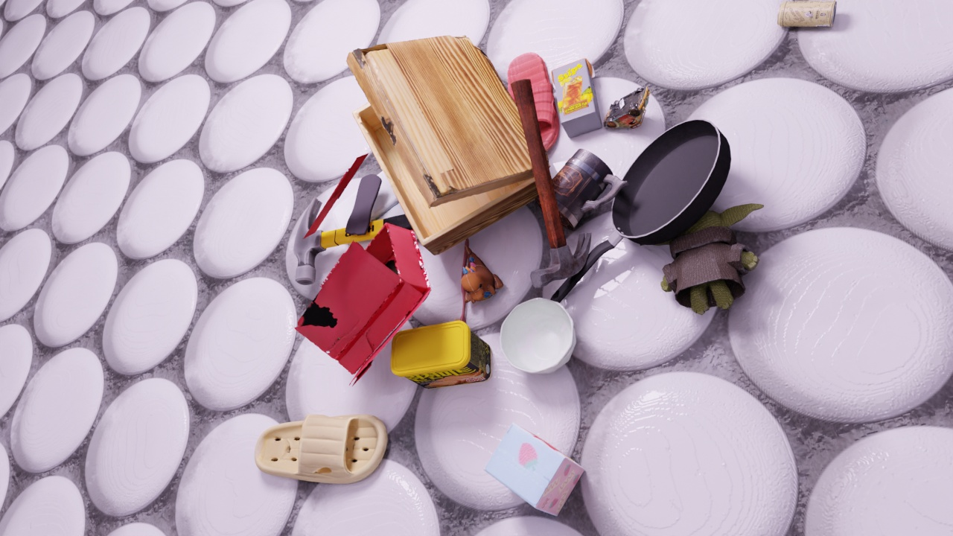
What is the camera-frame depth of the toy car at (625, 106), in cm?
113.3
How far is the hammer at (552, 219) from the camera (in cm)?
101.9
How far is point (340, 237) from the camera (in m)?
1.244
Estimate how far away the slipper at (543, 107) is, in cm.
123.9
